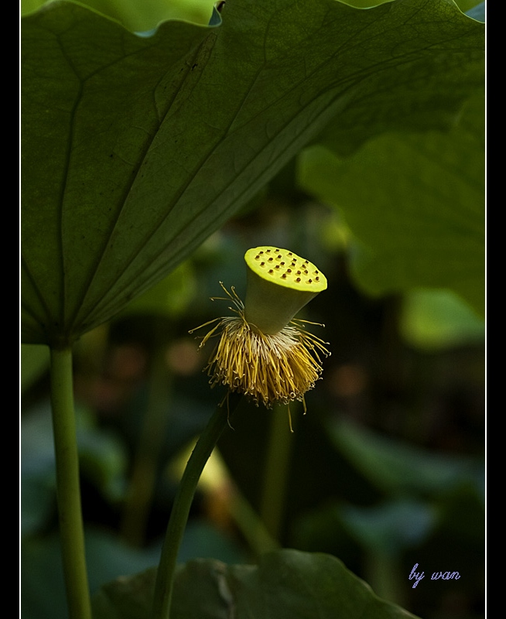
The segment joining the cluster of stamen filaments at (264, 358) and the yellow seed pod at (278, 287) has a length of 3.6 cm.
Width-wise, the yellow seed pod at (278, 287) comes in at 3.7 cm.
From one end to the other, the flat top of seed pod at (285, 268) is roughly 3.8 cm.
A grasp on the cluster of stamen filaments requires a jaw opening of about 5.6 cm.
